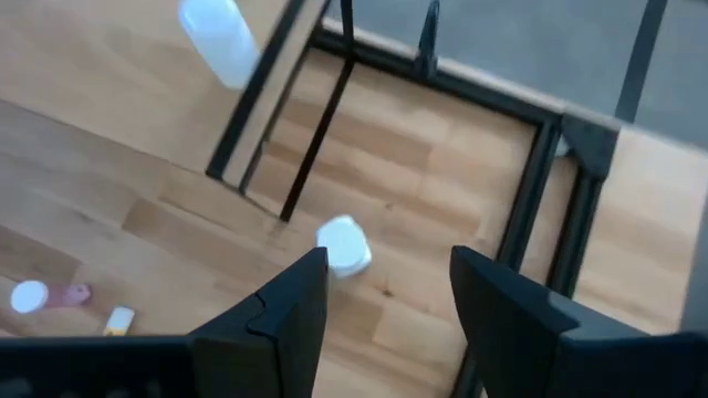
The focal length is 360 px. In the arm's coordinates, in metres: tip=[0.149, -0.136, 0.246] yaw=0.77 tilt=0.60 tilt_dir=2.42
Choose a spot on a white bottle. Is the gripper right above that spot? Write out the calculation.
White bottle: pixel (212, 21)
Going straight down, the gripper lands at: (384, 280)
Error right in the picture ≈ -0.097 m
Error up in the picture ≈ 0.134 m
Picture right, in the arm's axes = (cos(yaw), sin(yaw)) = (cos(0.77), sin(0.77)) = (0.718, 0.696)
Picture up, in the arm's axes = (-sin(yaw), cos(yaw)) = (-0.696, 0.718)
Move = error right · picture right + error up · picture up = -0.097 · (0.718, 0.696) + 0.134 · (-0.696, 0.718) = (-0.163, 0.029) m
New position = tip + move = (0.149, -0.136) + (-0.163, 0.029) = (-0.014, -0.107) m
Length of the move = √((-0.163)² + 0.029²) = 0.166 m
Lined up (within 0.02 m)? 0.166 ≥ 0.02, so no
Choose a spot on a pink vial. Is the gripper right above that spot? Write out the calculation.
Pink vial: pixel (35, 296)
Going straight down, the gripper lands at: (384, 280)
Error right in the picture ≈ -0.301 m
Error up in the picture ≈ -0.019 m
Picture right, in the arm's axes = (cos(yaw), sin(yaw)) = (cos(0.77), sin(0.77)) = (0.718, 0.696)
Picture up, in the arm's axes = (-sin(yaw), cos(yaw)) = (-0.696, 0.718)
Move = error right · picture right + error up · picture up = -0.301 · (0.718, 0.696) + (-0.019) · (-0.696, 0.718) = (-0.203, -0.223) m
New position = tip + move = (0.149, -0.136) + (-0.203, -0.223) = (-0.054, -0.359) m
Length of the move = √((-0.203)² + (-0.223)²) = 0.302 m
Lined up (within 0.02 m)? 0.302 ≥ 0.02, so no
